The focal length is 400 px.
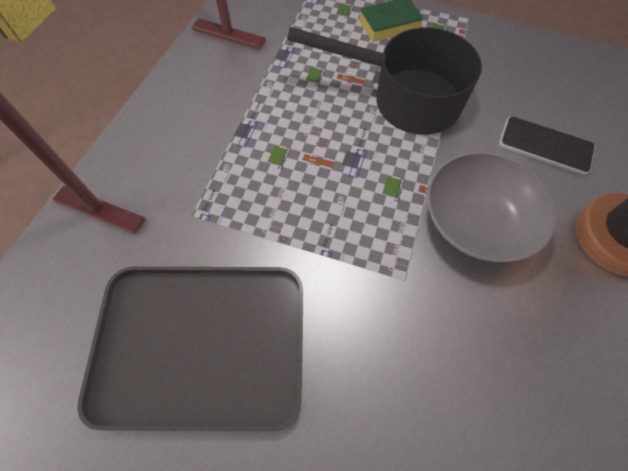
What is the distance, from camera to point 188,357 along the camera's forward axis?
568mm

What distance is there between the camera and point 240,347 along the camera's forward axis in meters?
0.57

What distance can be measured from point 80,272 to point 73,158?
1213mm

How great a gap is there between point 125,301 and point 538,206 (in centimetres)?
65.6

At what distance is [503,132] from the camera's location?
741mm

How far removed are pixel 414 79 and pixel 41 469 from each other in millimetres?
863

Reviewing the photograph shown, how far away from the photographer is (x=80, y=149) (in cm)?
163.6

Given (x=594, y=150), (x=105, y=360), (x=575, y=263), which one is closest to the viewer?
(x=105, y=360)

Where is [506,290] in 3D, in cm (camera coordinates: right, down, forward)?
(29.3, 8.4, 61.5)

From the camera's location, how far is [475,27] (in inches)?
34.49

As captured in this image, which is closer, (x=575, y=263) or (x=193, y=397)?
(x=193, y=397)

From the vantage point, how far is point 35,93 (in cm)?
177.0

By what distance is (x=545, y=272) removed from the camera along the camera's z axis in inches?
24.75

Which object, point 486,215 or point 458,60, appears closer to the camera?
point 486,215

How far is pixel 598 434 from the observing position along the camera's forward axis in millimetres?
529

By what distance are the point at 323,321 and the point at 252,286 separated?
0.12 meters

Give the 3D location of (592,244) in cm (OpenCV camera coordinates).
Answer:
(42.7, 1.4, 62.1)

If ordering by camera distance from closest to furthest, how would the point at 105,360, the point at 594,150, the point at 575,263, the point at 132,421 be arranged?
the point at 132,421, the point at 105,360, the point at 575,263, the point at 594,150

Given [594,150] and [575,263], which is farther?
[594,150]

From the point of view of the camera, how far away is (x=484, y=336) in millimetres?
585

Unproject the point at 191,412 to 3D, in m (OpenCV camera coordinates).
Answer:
(-0.162, 0.235, 0.537)

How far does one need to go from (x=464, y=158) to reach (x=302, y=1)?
54.6cm

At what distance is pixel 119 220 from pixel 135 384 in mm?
257
